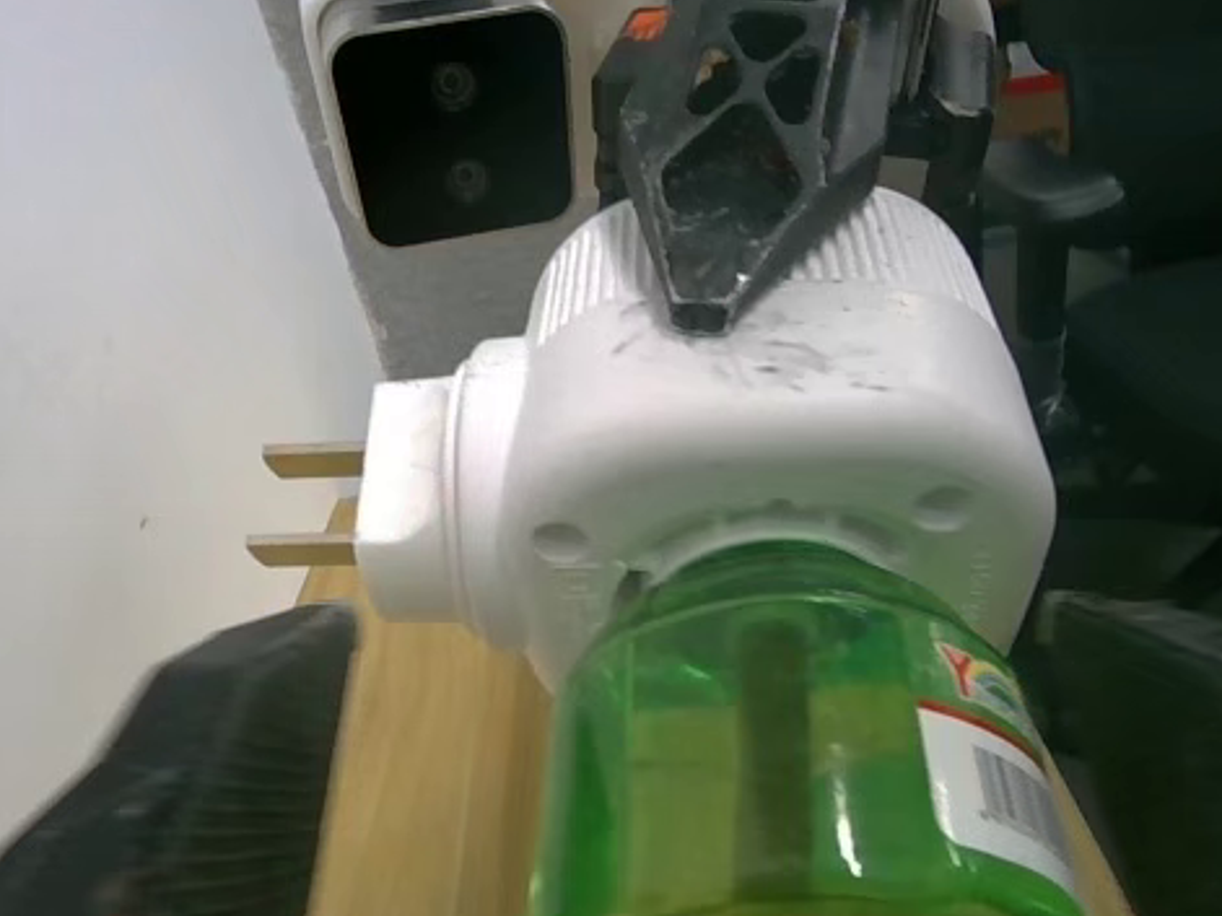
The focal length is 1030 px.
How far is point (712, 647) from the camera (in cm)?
7.8
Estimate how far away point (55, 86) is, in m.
0.370
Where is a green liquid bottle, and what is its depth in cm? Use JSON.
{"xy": [815, 829], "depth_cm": 6.7}
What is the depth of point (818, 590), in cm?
8.0
